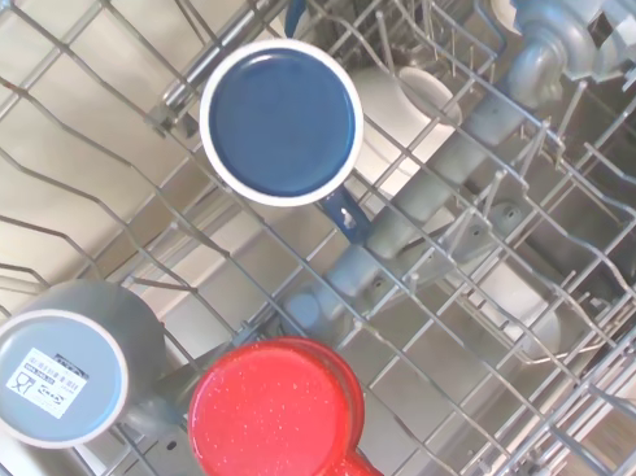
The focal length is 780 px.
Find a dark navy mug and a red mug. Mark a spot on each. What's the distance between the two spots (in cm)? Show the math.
Dark navy mug: at (281, 123), depth ≈ 41.3 cm
Red mug: at (278, 418), depth ≈ 38.5 cm
Difference in the image plane ≈ 15.3 cm
Depth difference = 41.3 - 38.5 = 2.8 cm
Straight-line distance = √(difference in the image plane² + depth difference²) = √(15.3² + 2.8²) = 15.6 cm
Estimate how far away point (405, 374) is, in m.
0.81
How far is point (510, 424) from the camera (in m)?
0.81
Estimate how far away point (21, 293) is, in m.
0.84
